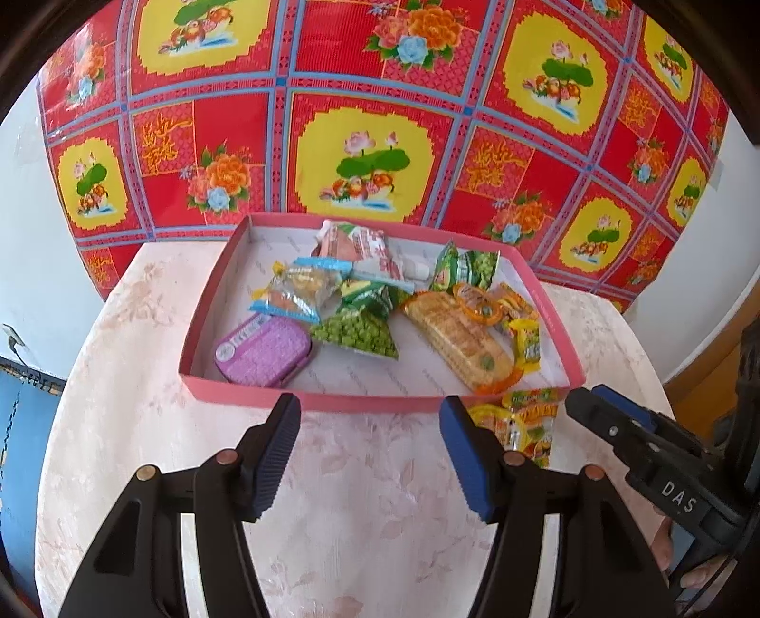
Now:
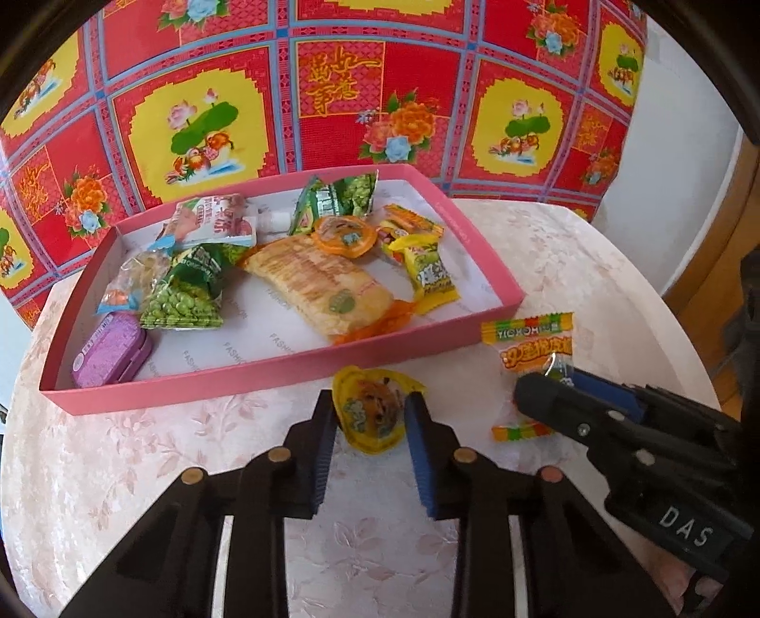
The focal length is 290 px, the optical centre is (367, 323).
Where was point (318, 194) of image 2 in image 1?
[459, 261]
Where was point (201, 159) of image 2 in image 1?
[360, 189]
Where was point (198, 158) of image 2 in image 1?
[358, 187]
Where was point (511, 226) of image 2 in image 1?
[572, 316]
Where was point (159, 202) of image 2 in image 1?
[304, 211]
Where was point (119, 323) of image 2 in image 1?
[282, 326]
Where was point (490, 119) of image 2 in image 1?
[580, 226]
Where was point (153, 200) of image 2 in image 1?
[298, 206]
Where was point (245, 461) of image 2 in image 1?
[407, 464]
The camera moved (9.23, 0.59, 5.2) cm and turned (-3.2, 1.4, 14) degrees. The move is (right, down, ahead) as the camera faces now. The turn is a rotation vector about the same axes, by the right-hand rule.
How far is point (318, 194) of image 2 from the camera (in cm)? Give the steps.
In image 1: (459, 261)
Lens distortion: too large to triangulate
Estimated depth ≈ 18.9 cm
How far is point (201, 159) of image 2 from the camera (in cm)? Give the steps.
In image 1: (360, 189)
Lens distortion: too large to triangulate
Estimated depth ≈ 17.8 cm
